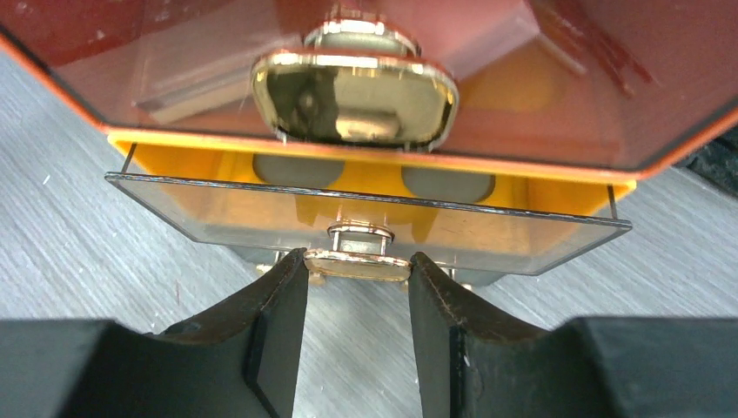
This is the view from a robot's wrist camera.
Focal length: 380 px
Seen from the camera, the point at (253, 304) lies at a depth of 9.0 cm.
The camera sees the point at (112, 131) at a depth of 11.2 cm.
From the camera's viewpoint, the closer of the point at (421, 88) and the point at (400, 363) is the point at (421, 88).
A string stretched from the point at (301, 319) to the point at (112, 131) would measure 8.3 cm.
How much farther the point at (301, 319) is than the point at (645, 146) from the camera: 3.4 cm.
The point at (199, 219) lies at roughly 14.7 cm from the camera.
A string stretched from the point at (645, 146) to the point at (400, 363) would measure 17.7 cm.
